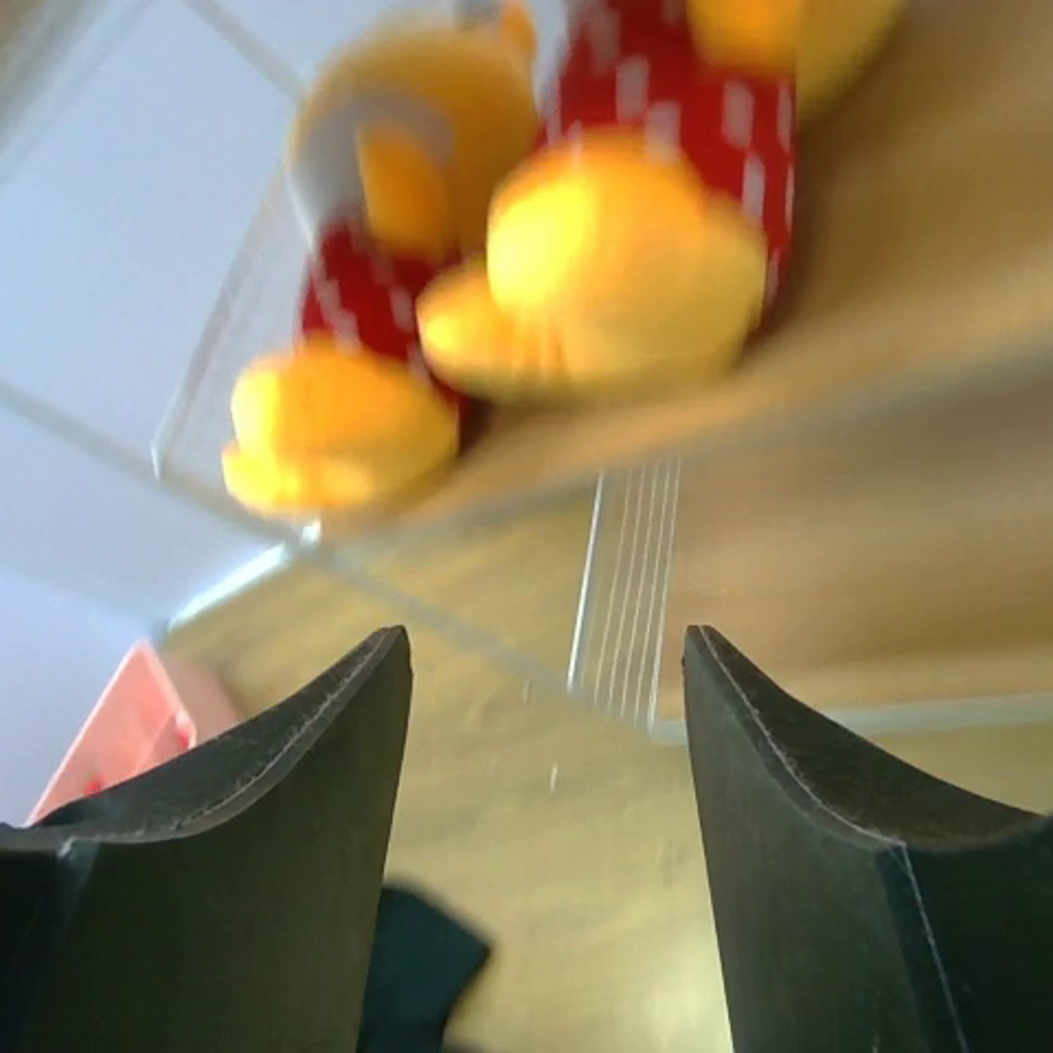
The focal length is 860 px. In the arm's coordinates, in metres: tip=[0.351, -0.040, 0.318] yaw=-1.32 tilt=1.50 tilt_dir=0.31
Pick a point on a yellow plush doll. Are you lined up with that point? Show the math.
Yellow plush doll: pixel (626, 279)
Where the gripper would land if lowered vertically: (1044, 911)
Gap right in the image ≈ 0.026 m, ignoring height (the point only appears left of the landing spot because of the viewpoint)
Gap up in the image ≈ 0.070 m
Image right, in the arm's axes = (cos(yaw), sin(yaw)) = (cos(-1.32), sin(-1.32)) = (0.248, -0.969)
Image up, in the arm's axes = (-sin(yaw), cos(yaw)) = (0.969, 0.248)
Move = gap right × image right + gap up × image up = 0.026 × (0.248, -0.969) + 0.070 × (0.969, 0.248) = (0.074, -0.008) m
New position = tip + move = (0.351, -0.040) + (0.074, -0.008) = (0.425, -0.048) m
Length of the move = √(0.074² + (-0.008)²) = 0.074 m
Lined up (within 0.02 m)? 0.074 ≥ 0.02, so no
